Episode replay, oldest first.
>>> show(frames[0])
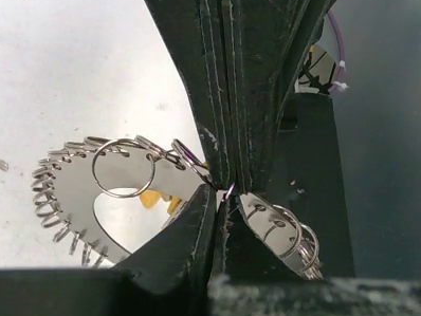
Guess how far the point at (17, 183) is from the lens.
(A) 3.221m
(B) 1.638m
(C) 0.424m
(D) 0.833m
C
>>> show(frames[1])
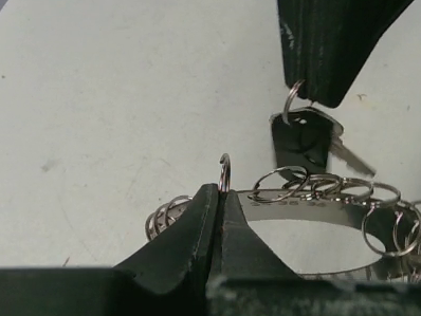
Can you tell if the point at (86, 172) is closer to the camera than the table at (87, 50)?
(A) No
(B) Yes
B
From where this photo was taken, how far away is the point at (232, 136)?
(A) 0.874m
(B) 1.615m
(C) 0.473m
C
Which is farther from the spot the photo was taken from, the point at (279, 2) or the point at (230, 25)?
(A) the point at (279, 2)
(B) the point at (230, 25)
B
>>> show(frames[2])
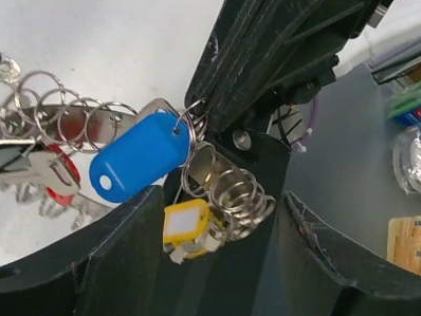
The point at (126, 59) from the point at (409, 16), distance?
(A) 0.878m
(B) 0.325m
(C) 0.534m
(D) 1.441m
B
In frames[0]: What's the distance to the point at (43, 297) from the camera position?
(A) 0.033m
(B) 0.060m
A
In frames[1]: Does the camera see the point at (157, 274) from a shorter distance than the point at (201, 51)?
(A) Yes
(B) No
A
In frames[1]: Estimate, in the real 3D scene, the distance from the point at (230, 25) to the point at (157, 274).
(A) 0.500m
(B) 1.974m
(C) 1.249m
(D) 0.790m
A
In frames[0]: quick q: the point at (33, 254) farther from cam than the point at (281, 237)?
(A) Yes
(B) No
A
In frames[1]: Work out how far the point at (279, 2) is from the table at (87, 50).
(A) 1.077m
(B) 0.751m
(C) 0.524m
C
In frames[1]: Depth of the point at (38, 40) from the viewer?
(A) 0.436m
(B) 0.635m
B
